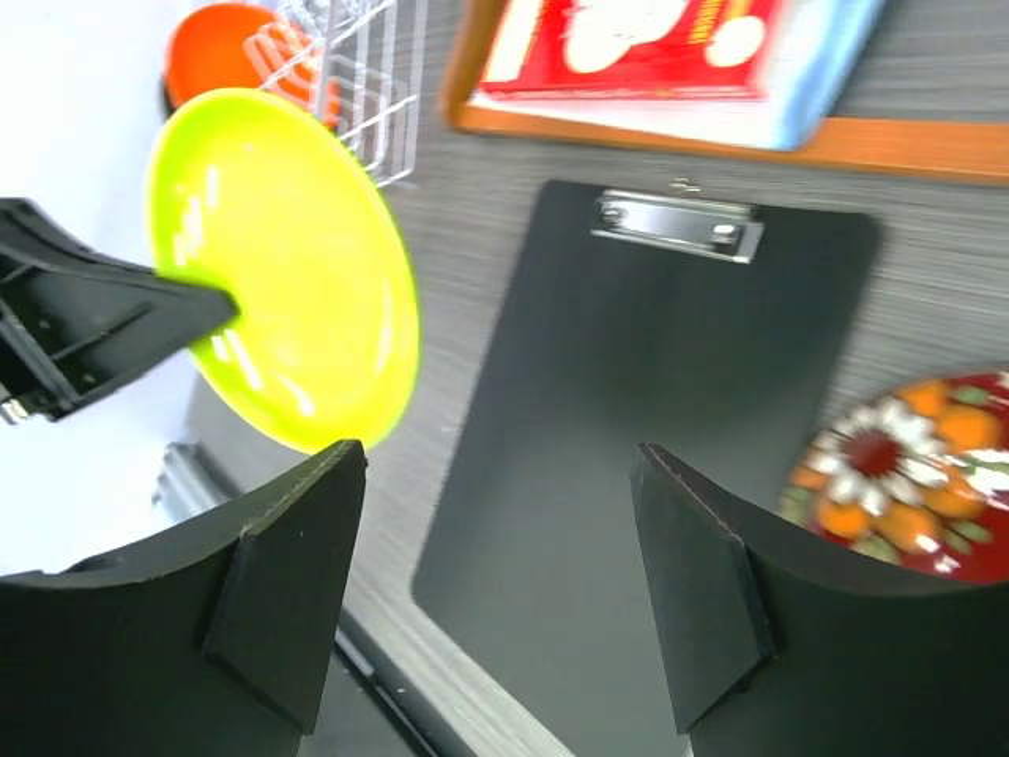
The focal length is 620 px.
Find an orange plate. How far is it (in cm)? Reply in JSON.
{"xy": [208, 59], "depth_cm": 54.9}
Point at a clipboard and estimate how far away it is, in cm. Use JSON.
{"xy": [678, 319], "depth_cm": 32.6}
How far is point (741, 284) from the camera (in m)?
0.305
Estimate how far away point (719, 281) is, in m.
0.313
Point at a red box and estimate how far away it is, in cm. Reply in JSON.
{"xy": [558, 48], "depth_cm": 35.9}
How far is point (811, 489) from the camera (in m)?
0.259
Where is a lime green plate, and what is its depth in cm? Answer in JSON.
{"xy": [264, 212], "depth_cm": 25.6}
